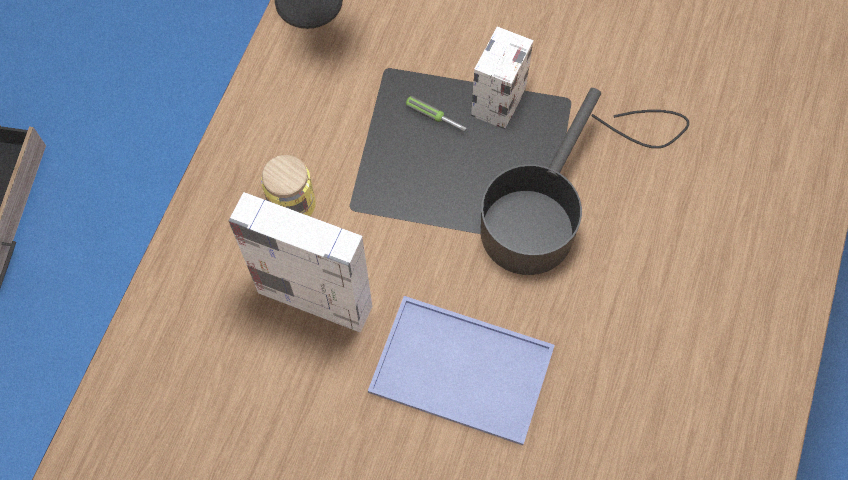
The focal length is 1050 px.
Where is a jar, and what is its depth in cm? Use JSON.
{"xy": [288, 184], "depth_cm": 177.3}
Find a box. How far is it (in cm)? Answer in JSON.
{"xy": [501, 77], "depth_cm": 180.9}
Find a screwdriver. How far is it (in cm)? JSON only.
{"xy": [430, 112], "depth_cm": 194.1}
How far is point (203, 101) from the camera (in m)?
3.009
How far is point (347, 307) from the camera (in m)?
1.695
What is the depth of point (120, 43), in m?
3.091
